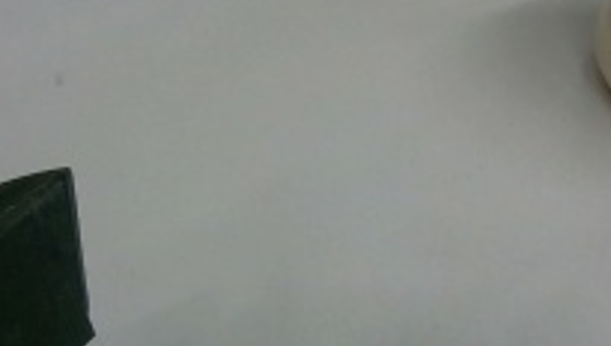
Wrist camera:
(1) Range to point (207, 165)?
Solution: 22.3 centimeters.
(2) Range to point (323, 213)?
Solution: 20.8 centimeters.
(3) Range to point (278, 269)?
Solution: 19.4 centimeters.
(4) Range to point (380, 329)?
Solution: 17.9 centimeters.
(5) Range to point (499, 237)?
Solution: 20.0 centimeters.
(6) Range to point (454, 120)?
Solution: 23.8 centimeters.
